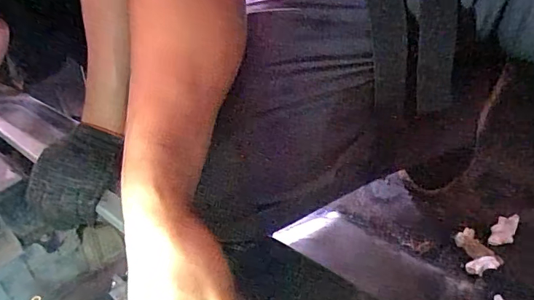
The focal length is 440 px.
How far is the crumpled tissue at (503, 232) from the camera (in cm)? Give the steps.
Opposite edges: (488, 244), (519, 216)
True size ≈ 5.4 cm
Apparent size = √((519 - 488)² + (244 - 216)²) = 42 px
Depth = focal length · true size / apparent size = 440 · 5.4 / 42 = 56.6 cm
